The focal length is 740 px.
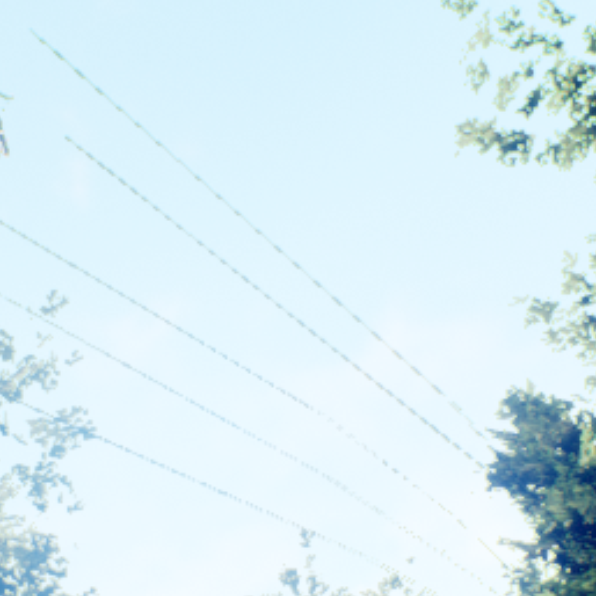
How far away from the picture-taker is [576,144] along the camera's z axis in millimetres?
23790

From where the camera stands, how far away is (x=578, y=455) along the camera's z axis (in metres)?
25.5

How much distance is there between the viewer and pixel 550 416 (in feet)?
82.7

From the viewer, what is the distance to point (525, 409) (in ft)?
83.1
